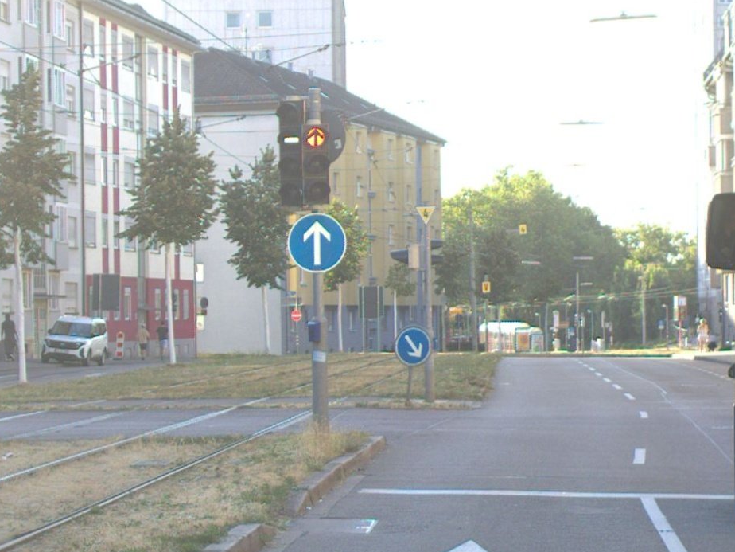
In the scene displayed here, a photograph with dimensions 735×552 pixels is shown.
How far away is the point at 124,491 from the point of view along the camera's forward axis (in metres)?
23.6

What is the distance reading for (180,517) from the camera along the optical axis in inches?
787

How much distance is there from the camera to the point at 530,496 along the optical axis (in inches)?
935

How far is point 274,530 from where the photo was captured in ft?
59.8

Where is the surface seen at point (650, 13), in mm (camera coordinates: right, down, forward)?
(6470, -5954, 62653)

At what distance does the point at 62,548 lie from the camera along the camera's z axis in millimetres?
17420

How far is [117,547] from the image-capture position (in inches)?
665

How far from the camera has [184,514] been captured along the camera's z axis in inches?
800

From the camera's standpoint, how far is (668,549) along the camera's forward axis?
18.5 metres

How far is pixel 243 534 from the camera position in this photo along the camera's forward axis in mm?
17549
